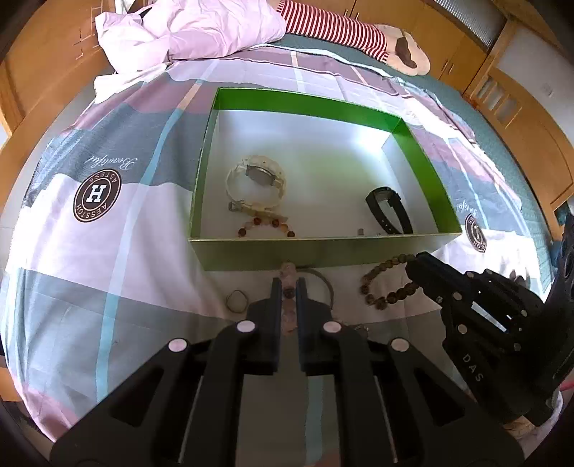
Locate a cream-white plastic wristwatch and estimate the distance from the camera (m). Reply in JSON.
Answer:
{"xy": [257, 183], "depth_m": 0.252}

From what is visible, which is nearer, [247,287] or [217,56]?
[247,287]

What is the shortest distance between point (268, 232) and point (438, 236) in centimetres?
17.8

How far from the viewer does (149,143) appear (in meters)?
0.249

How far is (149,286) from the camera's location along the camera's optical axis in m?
0.175

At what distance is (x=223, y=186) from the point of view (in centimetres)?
24.0

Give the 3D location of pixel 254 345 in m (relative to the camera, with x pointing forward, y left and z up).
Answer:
(0.073, 0.012, -0.043)

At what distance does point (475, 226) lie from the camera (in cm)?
31.1

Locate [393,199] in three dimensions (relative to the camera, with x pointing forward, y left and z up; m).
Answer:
(0.262, -0.138, 0.038)

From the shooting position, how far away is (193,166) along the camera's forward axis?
9.64 inches

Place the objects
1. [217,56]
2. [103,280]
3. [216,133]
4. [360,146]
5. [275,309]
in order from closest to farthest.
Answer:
[275,309], [103,280], [216,133], [360,146], [217,56]

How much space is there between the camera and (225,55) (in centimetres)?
42.0

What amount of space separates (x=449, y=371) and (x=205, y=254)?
0.316 metres

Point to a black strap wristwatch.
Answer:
(389,210)

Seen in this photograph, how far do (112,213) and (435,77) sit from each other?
1.729 meters

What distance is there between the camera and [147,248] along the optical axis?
0.190m

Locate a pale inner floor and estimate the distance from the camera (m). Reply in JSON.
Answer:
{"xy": [323, 197], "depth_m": 0.261}

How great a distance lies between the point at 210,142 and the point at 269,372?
0.210 metres

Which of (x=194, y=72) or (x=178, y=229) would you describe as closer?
(x=178, y=229)

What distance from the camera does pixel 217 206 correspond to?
0.745 feet
